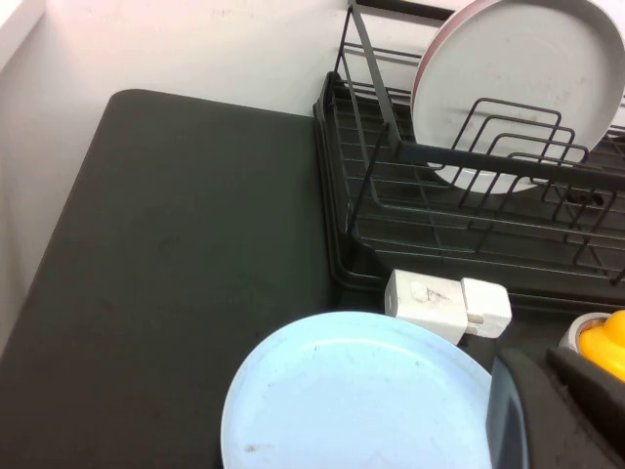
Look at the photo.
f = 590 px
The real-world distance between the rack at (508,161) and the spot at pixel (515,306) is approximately 5.6 in.
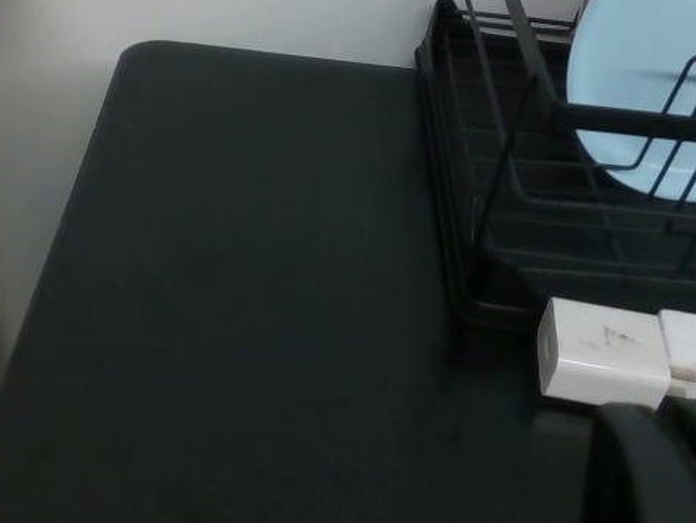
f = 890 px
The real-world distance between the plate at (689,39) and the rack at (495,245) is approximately 7.8 in.
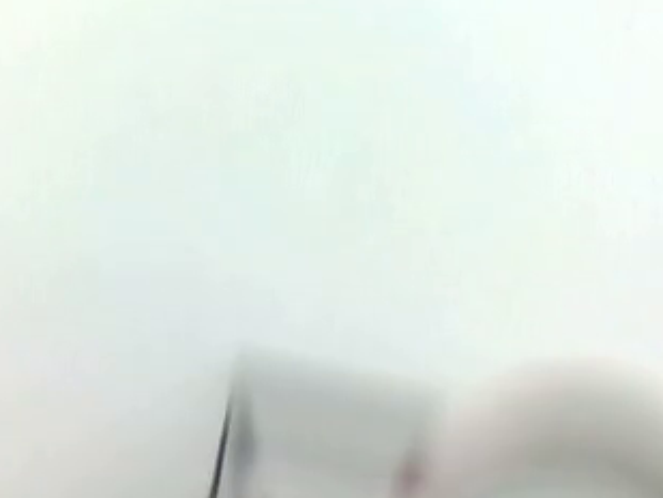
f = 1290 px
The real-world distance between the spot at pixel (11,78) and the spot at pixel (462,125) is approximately 9.3 in.
